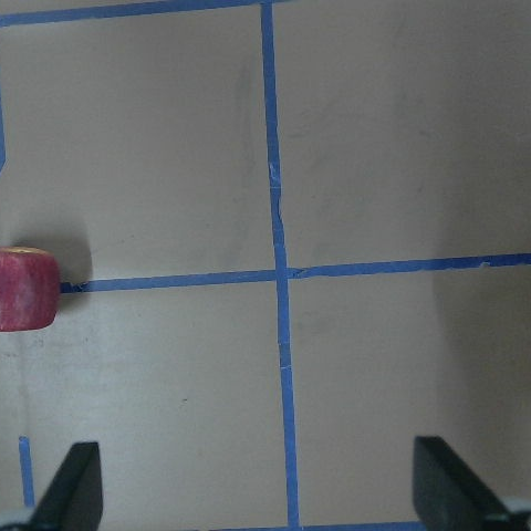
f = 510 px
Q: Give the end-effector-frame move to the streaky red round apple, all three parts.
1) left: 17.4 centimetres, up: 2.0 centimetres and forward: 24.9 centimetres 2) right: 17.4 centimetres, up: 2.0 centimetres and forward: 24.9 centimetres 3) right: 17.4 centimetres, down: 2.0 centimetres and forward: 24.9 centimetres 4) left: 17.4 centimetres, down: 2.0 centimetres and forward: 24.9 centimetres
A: 1
